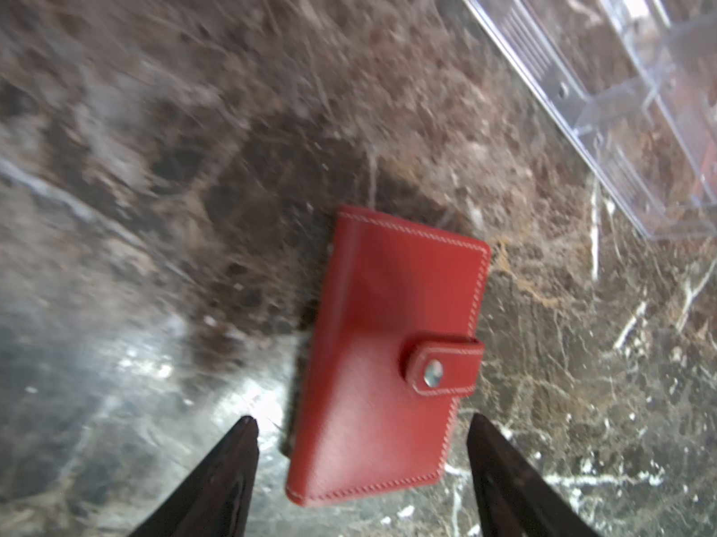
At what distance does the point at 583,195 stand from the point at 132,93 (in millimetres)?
212

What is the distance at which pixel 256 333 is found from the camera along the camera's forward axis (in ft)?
0.388

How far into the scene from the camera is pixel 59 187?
9.1 cm

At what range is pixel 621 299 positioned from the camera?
19.6 cm

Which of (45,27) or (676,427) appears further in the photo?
(676,427)

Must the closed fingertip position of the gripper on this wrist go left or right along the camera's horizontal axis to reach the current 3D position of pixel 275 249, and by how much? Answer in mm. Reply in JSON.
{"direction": "left", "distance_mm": 33}

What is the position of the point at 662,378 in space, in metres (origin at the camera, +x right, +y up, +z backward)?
(0.230, -0.078, -0.228)

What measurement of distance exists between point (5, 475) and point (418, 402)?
0.458 feet

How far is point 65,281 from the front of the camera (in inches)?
3.76

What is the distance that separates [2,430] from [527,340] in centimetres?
22.1

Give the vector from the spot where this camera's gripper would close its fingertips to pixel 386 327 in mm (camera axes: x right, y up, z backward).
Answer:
(10, 28, -16)

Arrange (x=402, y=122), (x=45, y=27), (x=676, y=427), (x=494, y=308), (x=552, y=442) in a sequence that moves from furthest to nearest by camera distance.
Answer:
(x=676, y=427)
(x=552, y=442)
(x=494, y=308)
(x=402, y=122)
(x=45, y=27)

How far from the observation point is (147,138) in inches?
3.80

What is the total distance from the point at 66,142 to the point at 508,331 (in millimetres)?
197

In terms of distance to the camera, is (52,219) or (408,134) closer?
(52,219)

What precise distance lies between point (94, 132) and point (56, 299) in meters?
0.050

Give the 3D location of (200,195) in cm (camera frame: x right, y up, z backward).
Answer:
(-5.5, 2.4, -10.4)

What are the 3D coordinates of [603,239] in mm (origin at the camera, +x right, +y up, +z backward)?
(148, 16, -180)

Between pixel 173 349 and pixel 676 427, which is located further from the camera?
pixel 676 427

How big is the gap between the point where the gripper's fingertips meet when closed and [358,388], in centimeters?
1.8

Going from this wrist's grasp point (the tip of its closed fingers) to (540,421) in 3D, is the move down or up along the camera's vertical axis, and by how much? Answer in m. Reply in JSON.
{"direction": "down", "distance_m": 0.040}

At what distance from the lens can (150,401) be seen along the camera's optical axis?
0.109 metres

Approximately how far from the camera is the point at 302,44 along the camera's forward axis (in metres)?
0.107

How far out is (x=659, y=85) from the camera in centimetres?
13.8

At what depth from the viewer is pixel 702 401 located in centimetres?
25.5

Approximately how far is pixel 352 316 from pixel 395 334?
0.062ft

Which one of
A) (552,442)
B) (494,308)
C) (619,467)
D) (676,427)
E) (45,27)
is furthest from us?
(676,427)
